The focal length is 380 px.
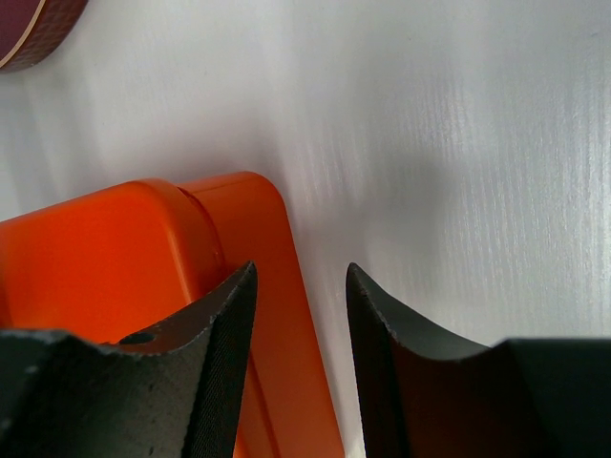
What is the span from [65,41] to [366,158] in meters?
0.20

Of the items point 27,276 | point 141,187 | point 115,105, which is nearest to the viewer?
point 141,187

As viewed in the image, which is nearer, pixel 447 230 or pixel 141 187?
pixel 141 187

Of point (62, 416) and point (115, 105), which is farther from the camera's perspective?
point (115, 105)

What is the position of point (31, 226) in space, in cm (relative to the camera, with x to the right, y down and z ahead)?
(-12.0, -0.1, 16.2)

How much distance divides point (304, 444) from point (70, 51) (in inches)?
9.89

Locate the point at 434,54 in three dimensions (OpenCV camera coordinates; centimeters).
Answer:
(4.7, -6.4, 13.6)

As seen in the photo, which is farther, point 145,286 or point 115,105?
point 115,105

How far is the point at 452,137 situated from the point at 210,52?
0.392 feet

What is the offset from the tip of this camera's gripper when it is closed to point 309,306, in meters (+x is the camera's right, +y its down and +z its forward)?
(0.004, 0.021, 0.038)

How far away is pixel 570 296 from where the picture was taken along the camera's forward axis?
136 mm

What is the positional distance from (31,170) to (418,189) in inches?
10.74

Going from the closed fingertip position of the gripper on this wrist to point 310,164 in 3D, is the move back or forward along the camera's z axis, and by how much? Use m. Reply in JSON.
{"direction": "forward", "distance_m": 0.020}

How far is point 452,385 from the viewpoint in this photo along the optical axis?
0.05 metres

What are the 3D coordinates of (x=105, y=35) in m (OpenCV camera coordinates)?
(-0.112, -0.107, 0.206)

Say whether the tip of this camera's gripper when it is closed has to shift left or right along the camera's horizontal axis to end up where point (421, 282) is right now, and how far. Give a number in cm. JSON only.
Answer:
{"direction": "right", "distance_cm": 5.2}

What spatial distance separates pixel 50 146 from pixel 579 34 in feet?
0.96

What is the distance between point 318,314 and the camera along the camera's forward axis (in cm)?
18.6

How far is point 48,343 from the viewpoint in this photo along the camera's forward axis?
1.36 inches

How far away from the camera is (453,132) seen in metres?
0.14

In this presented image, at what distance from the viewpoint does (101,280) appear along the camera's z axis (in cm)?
14.4

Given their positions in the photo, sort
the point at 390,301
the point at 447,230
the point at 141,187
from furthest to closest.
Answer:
the point at 447,230
the point at 141,187
the point at 390,301

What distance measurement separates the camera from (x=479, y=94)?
13.3 centimetres

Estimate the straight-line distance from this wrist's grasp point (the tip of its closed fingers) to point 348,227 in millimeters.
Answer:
34

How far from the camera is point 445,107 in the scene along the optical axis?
0.456 ft

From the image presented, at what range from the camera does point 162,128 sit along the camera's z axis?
7.98 inches

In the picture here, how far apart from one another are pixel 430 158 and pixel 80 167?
0.22 meters
